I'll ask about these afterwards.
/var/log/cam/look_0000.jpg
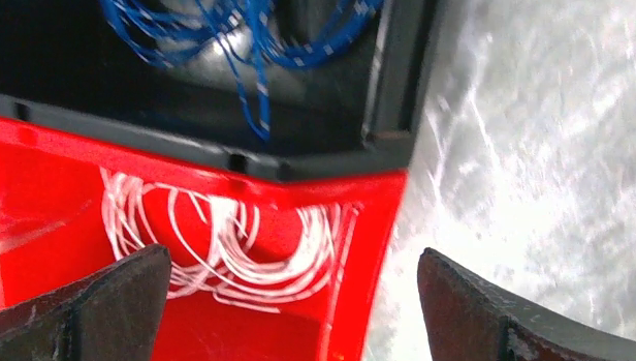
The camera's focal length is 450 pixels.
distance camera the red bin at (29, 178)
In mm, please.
Around 201 millimeters
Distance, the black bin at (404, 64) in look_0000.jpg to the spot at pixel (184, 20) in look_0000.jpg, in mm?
Around 117 millimeters
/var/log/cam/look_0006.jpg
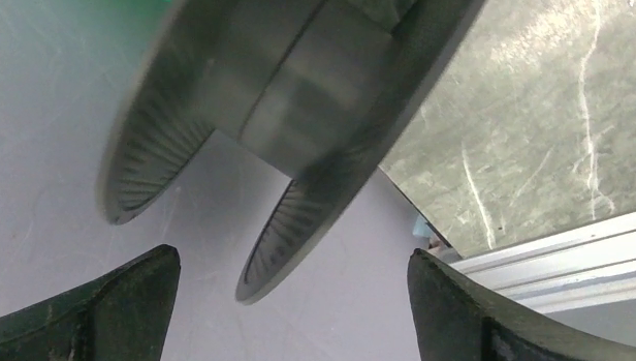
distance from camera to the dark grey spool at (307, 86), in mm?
Around 182 millimeters
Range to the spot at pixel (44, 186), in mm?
Around 215 millimeters
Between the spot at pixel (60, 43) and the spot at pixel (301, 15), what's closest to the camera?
The spot at pixel (301, 15)
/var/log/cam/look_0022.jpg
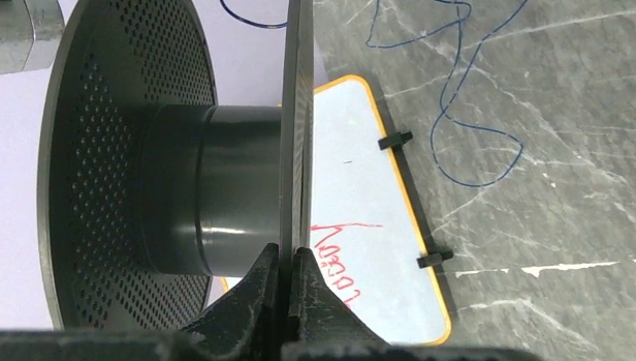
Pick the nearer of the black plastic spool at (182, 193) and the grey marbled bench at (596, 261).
The black plastic spool
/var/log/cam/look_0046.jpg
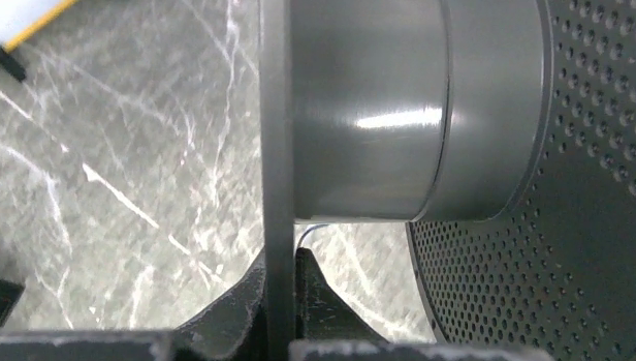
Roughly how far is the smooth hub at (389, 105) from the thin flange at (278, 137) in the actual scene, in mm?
Around 49 millimeters
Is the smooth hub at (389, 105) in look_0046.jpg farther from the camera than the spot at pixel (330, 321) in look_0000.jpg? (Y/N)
N
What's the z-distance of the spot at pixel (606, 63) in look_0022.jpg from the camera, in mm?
Around 309 millimeters
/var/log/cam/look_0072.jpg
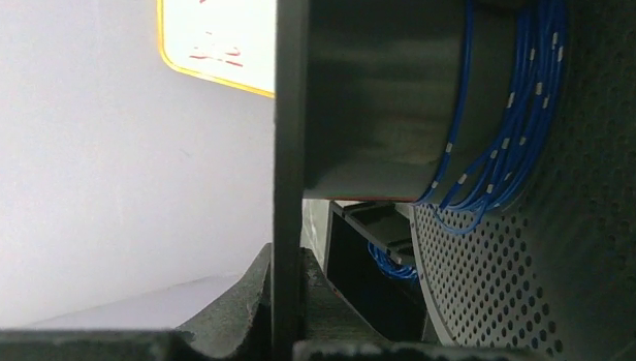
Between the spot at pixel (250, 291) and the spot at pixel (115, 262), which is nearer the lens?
The spot at pixel (250, 291)
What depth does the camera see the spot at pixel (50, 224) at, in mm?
Around 612 millimeters
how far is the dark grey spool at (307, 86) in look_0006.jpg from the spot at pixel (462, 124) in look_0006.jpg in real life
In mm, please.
Around 168 millimeters
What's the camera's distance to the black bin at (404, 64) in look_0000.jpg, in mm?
Around 167 millimeters
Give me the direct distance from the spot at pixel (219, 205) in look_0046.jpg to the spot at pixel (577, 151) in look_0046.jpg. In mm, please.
Around 424 millimeters
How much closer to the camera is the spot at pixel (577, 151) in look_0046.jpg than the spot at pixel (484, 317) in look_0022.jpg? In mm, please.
406 millimeters
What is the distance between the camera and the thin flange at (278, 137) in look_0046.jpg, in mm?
Around 61 millimeters
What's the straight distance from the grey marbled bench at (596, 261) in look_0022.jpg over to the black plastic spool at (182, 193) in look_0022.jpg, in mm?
Around 335 millimeters
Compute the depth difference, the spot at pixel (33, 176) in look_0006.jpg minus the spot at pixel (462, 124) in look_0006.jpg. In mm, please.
Around -100 millimeters
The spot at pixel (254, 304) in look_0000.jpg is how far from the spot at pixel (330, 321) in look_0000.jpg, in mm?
Around 65 millimeters
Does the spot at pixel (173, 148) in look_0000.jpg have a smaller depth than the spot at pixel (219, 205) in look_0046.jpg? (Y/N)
Y
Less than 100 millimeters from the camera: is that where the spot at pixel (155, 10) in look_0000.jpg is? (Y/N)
N
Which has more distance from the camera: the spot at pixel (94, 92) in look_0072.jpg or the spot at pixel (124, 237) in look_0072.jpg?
The spot at pixel (124, 237) in look_0072.jpg
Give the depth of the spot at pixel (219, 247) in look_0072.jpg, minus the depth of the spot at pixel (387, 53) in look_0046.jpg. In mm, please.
701 millimeters
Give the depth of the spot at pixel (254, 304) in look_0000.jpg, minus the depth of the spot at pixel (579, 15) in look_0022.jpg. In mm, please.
-65 millimeters
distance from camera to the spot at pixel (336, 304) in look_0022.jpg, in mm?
Around 94 millimeters
